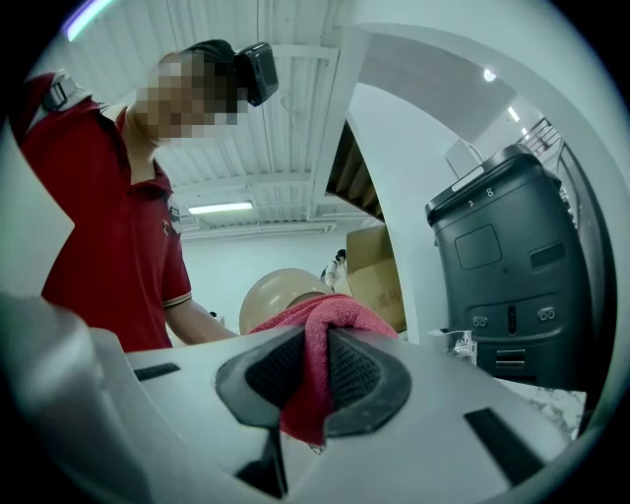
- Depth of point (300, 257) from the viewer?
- Approx. 11.8 feet
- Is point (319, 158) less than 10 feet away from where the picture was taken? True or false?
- True
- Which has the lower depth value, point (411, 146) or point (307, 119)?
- Point (411, 146)
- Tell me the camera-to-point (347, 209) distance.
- Approx. 10.7 feet
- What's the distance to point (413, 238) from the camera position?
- Approx. 2.5 feet
